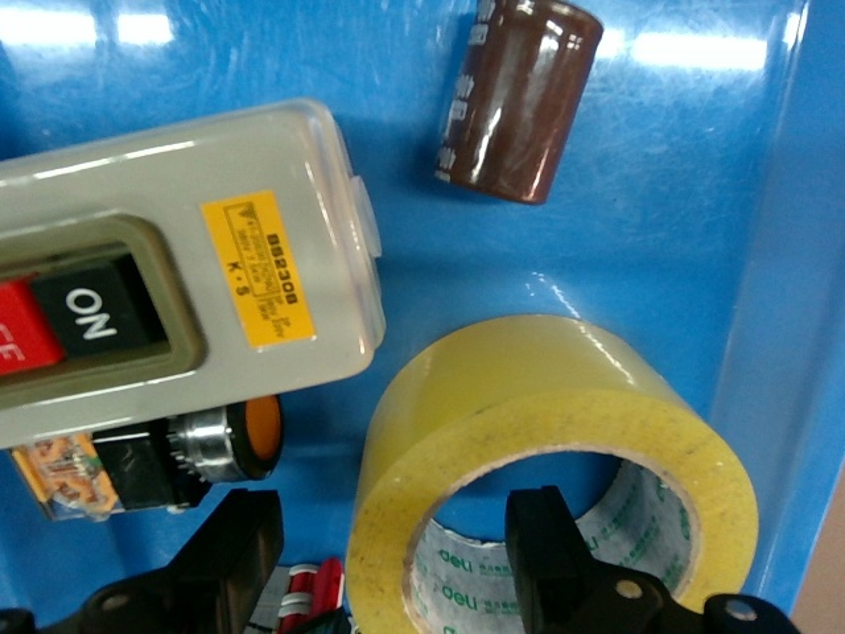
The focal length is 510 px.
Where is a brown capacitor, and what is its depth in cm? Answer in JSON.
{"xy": [532, 46], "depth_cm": 11.0}
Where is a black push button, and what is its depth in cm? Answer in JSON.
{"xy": [95, 303], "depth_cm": 9.8}
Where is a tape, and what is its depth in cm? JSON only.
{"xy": [511, 388], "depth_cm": 12.1}
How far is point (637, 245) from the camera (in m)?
0.153
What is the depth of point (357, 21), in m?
0.129
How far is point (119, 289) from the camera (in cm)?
9.7
